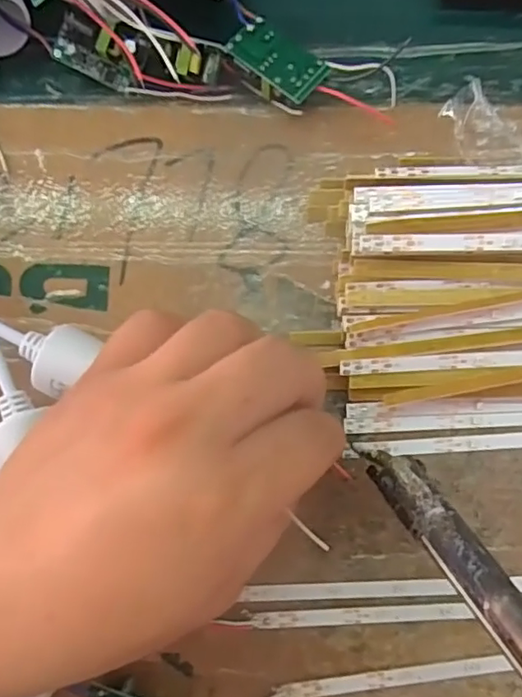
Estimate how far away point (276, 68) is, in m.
0.221
